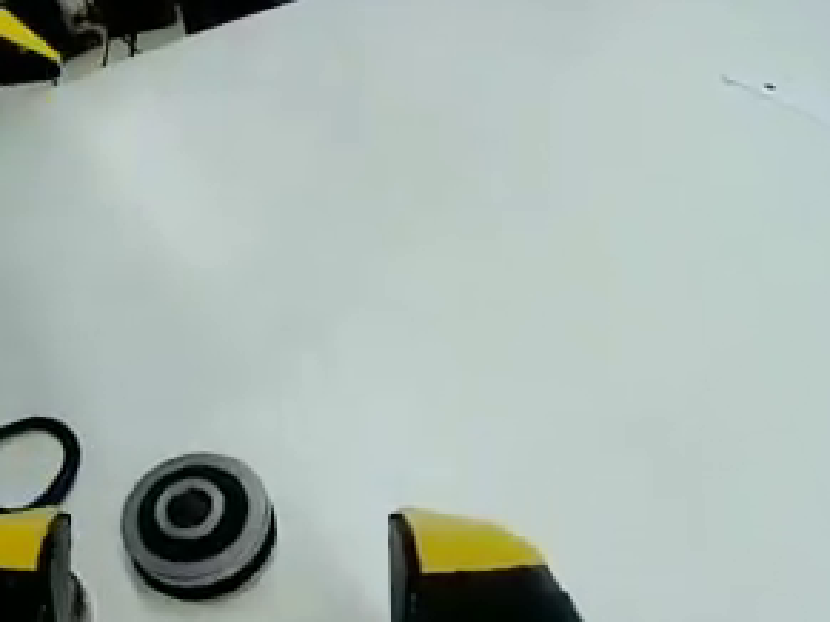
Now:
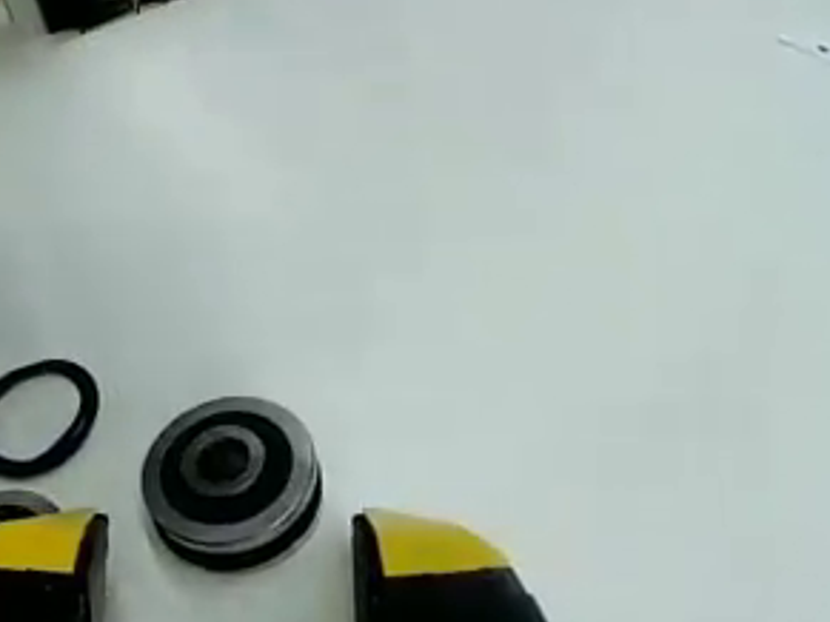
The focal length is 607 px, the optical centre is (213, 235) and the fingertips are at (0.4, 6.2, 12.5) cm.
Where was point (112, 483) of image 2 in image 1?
[95, 527]
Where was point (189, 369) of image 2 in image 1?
[160, 423]
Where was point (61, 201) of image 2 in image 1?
[37, 258]
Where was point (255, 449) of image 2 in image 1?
[216, 498]
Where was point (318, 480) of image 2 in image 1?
[271, 524]
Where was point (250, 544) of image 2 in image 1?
[214, 578]
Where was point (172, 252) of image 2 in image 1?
[142, 311]
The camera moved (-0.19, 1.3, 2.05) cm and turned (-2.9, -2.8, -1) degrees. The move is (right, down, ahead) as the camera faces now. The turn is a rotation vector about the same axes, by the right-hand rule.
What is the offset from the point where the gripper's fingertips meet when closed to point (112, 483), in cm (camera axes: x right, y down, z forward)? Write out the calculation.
In image 1: (95, 527)
Lens distortion: too large to triangulate
Estimated depth ≈ 15.6 cm
Right of the camera ≈ -2.8 cm
Down from the camera ≈ 6.8 cm
From the fingertips = (right, down, depth) - fingertips = (-2.8, 6.8, 15.6) - (0.4, 6.2, 12.5) = (-3.2, 0.6, 3.1) cm
Between the fingers? no
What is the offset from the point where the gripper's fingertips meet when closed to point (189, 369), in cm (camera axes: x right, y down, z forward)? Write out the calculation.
In image 1: (160, 423)
Lens distortion: too large to triangulate
Estimated depth ≈ 18.5 cm
Right of the camera = (x - centre x) · depth / focal length = (189 - 213) · 18.5 / 607 = -0.7 cm
Down from the camera = (y - centre y) · depth / focal length = (369 - 235) · 18.5 / 607 = 4.1 cm
From the fingertips = (right, down, depth) - fingertips = (-0.7, 4.1, 18.5) - (0.4, 6.2, 12.5) = (-1.1, -2.1, 6.0) cm
Between the fingers? no
